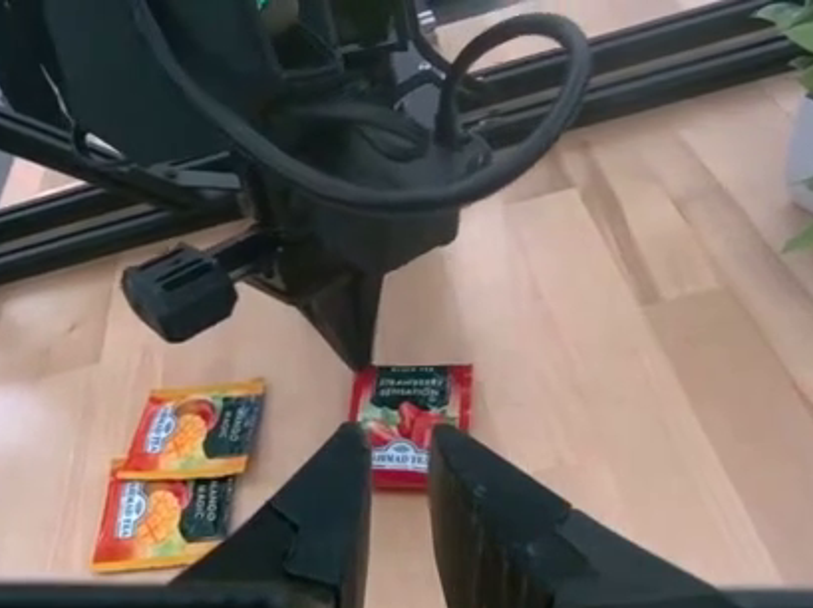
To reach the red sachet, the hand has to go right.
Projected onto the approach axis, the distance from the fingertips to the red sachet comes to 21.0 cm.
